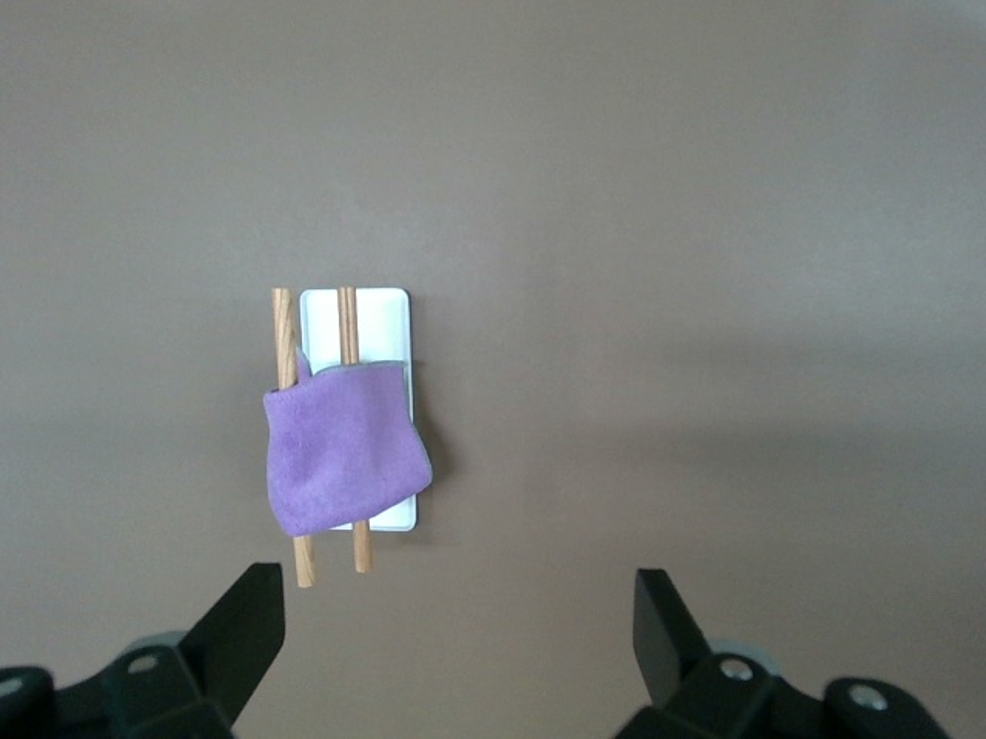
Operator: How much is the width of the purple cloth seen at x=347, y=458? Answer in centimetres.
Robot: 12.0cm.
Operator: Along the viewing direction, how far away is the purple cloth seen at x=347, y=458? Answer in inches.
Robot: 18.7in.
